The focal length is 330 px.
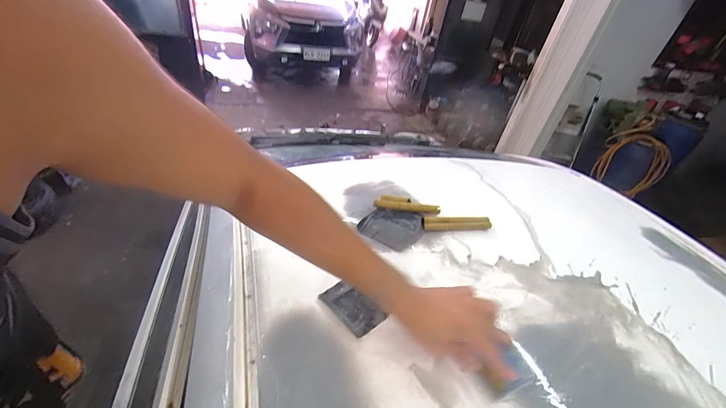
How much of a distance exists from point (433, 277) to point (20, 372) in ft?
2.03

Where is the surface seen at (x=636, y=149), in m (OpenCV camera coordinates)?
(1.881, -0.373, 2.239)

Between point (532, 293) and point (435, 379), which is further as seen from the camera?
point (532, 293)

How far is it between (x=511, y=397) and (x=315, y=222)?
317 mm

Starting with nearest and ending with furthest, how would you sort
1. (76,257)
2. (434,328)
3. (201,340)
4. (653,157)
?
(434,328), (201,340), (76,257), (653,157)

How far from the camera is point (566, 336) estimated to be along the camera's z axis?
1.531 feet

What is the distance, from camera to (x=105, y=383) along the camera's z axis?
1.63 m

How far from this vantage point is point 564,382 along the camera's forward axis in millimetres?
412

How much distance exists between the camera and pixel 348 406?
0.38 meters

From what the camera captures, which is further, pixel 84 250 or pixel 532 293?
pixel 84 250

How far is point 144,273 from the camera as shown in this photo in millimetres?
1946

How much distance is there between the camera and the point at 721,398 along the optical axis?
0.42m

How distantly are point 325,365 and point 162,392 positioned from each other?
0.736ft

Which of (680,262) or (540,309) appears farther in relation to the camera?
(680,262)

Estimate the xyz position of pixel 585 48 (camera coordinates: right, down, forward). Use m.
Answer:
(1.568, -1.094, 2.287)

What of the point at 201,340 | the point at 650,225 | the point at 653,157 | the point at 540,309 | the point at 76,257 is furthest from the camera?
the point at 653,157

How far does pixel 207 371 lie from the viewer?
1.376 ft

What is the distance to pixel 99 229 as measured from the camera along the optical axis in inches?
75.53

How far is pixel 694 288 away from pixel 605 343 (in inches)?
10.82

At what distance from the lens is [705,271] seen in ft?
2.10

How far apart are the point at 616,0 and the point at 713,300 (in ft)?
7.82

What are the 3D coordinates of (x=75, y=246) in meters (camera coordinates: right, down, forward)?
(-1.634, 0.240, 1.850)

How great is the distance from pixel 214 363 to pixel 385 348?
0.733ft
